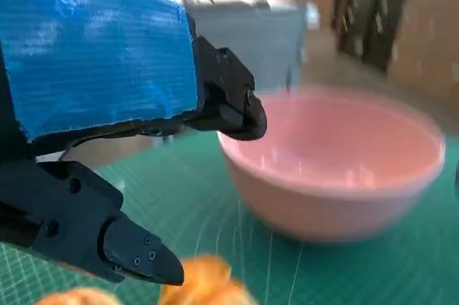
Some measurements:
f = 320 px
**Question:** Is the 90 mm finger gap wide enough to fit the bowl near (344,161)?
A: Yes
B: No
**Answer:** B: No

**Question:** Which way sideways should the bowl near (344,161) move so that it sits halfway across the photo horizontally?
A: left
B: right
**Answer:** A: left

